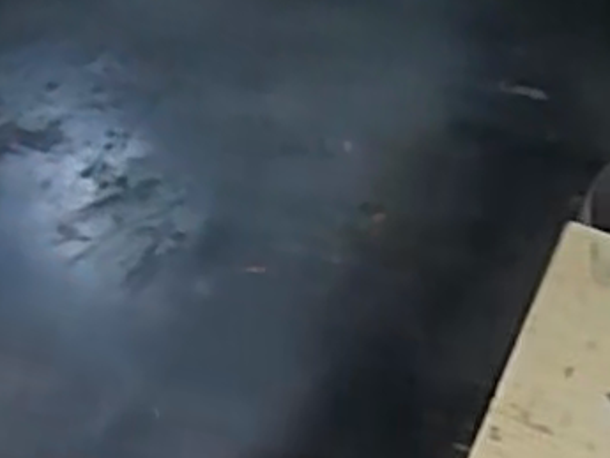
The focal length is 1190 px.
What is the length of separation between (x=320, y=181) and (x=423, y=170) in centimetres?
16.8

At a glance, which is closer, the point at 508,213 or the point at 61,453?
the point at 61,453

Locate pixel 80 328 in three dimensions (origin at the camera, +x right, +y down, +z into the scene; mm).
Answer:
(-334, 147, 1774)

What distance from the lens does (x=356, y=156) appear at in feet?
6.219

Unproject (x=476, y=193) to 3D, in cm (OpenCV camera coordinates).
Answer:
(26.4, -5.5, 182.5)

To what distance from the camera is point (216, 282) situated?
1.867 m

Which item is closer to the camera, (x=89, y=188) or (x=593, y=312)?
(x=593, y=312)

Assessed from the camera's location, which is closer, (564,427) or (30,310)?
(564,427)

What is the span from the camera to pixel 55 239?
189.3cm

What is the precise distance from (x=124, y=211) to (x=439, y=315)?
53.5 cm

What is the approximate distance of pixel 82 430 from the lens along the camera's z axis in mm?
1647

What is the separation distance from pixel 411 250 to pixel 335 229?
126mm

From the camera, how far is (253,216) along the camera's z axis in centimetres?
189.7

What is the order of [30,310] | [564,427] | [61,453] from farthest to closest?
[30,310]
[61,453]
[564,427]

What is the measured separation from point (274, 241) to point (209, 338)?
0.185m

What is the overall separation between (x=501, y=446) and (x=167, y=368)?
1218mm

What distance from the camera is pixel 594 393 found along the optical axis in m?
0.602

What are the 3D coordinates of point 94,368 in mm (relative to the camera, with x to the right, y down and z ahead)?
(-301, 199, 1706)

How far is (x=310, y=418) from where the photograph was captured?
70.75 inches

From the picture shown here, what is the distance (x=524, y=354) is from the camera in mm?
616

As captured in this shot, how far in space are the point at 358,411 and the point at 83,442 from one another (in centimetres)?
41.0

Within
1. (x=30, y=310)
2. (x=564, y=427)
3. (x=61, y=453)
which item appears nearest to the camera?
(x=564, y=427)

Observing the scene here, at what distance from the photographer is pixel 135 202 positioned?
6.332ft
